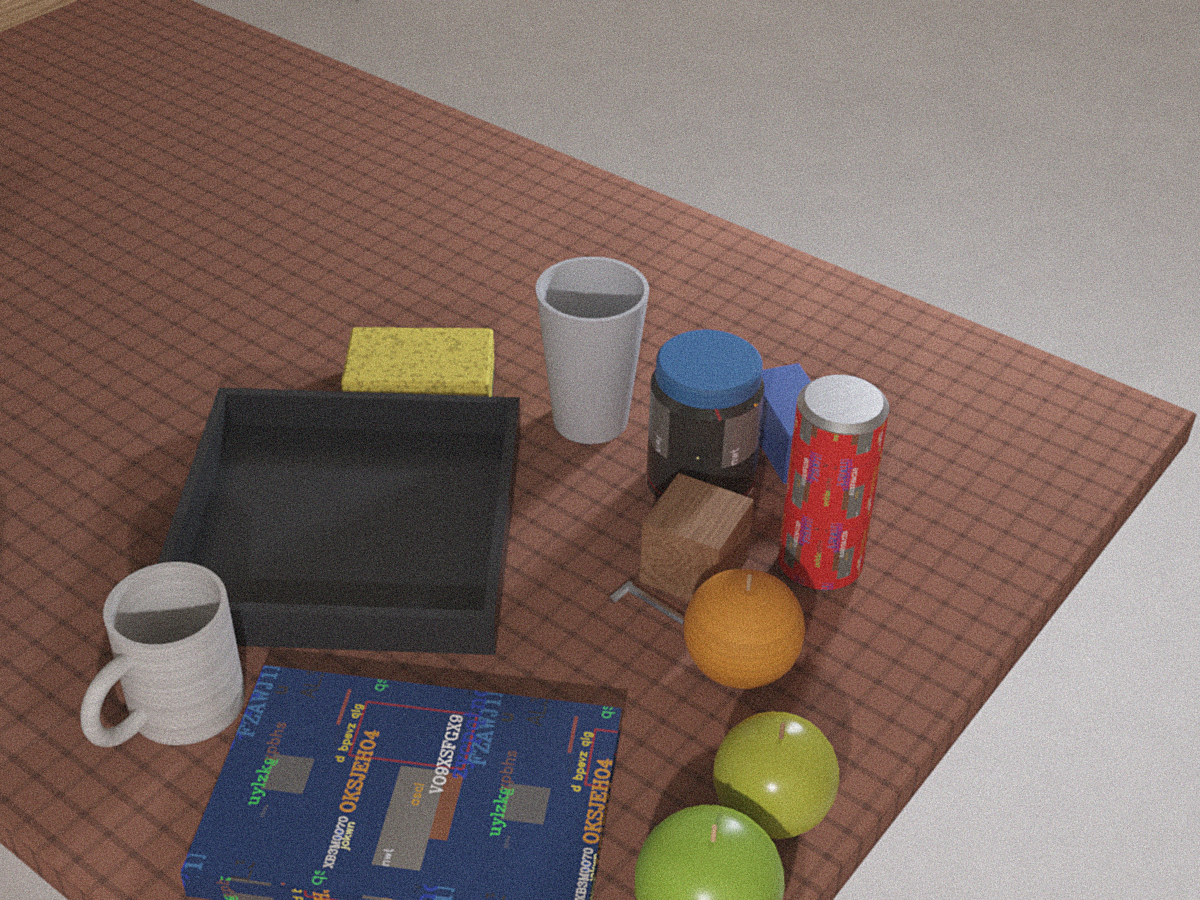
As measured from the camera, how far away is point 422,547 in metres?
1.01

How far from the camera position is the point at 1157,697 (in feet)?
5.86

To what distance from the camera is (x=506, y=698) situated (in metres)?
0.89

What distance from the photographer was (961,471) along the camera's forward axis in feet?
3.53

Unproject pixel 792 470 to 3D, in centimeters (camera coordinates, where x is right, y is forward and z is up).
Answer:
(11.4, 94.4, -1.2)

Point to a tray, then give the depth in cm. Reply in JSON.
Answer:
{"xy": [354, 517], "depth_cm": 102.7}

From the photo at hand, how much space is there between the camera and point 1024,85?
2.89 metres

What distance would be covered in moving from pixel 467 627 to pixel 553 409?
21.5cm

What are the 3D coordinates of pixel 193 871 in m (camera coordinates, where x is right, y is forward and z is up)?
(-0.204, 0.802, -0.212)

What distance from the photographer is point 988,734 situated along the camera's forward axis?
1741 mm

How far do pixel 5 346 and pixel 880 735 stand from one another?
691mm

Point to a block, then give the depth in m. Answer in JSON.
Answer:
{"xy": [694, 536], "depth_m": 0.949}

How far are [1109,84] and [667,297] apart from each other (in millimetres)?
1966

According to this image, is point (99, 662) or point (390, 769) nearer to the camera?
point (390, 769)

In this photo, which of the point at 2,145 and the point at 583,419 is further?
the point at 2,145

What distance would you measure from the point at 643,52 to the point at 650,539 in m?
2.16

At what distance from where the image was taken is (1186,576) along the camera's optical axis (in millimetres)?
1932

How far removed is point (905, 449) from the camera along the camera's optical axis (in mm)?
1092

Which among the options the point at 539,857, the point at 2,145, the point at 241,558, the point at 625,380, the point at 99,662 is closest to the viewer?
the point at 539,857
